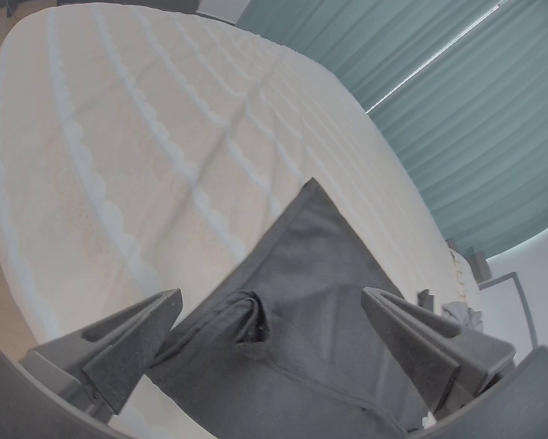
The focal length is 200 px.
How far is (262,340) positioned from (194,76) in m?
0.33

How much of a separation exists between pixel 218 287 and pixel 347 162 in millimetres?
381

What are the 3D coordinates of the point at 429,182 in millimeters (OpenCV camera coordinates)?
(1236, -261, 1293)

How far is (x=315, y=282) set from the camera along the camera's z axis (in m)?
0.21

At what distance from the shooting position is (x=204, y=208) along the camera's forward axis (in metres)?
0.17

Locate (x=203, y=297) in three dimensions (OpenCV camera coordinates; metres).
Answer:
(-0.053, 0.060, 0.140)

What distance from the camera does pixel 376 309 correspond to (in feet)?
0.26

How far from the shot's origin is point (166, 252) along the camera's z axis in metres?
0.13

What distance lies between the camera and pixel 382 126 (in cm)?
130.4

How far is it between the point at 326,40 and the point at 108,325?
1.93 meters

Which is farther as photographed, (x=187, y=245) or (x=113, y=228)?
(x=187, y=245)

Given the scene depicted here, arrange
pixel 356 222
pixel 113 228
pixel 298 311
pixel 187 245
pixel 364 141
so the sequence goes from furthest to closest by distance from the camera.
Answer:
1. pixel 364 141
2. pixel 356 222
3. pixel 298 311
4. pixel 187 245
5. pixel 113 228

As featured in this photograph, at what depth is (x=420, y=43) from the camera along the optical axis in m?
0.83

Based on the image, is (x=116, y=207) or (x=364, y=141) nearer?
(x=116, y=207)

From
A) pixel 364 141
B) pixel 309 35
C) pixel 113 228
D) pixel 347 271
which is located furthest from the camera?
pixel 309 35

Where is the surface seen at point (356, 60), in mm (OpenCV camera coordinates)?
(654, -1211, 1156)

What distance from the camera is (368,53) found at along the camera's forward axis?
3.539ft

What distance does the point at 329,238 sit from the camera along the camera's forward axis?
249mm

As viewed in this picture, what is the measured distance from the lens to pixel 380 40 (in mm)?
977

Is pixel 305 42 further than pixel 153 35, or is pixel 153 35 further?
pixel 305 42

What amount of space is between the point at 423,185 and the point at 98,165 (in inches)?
71.53

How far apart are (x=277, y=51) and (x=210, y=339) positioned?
2.395 feet

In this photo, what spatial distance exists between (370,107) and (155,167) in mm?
1650
